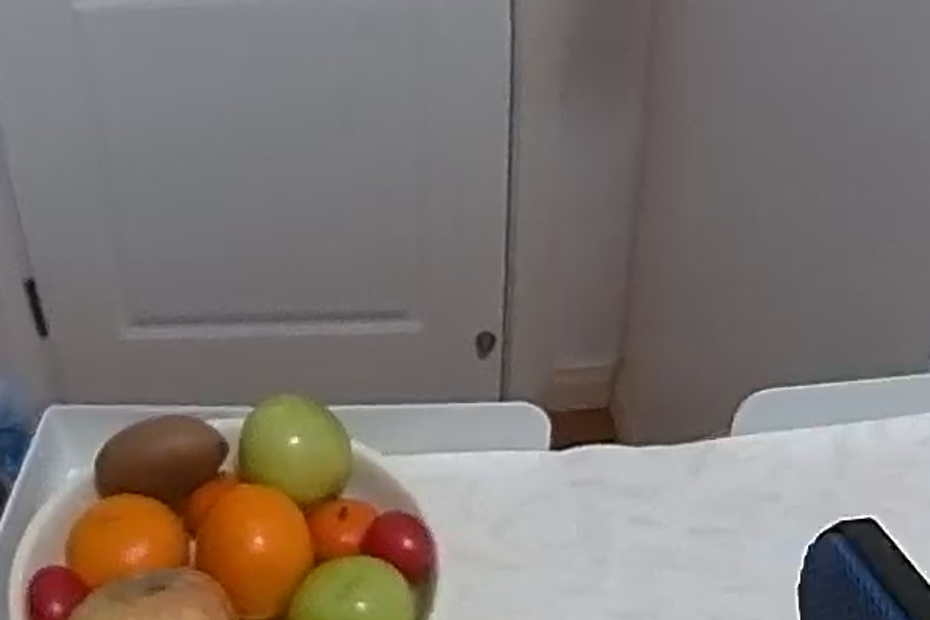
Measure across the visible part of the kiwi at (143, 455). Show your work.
Physical span ≈ 5.7 cm
Edges: (102, 448), (220, 469)
Apparent span = sqrt((220 - 102)^2 + (469 - 448)^2) = 120 px
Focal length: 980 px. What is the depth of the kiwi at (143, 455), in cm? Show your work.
Distance from the camera = focal length * physical span / apparent span = 980 * 5.7 / 120 = 46.5 cm
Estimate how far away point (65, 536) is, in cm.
43.3
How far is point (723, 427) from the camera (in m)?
1.06
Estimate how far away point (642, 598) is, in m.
0.42
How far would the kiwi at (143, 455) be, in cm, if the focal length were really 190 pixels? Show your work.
Distance from the camera = focal length * physical span / apparent span = 190 * 5.7 / 120 = 9.0 cm
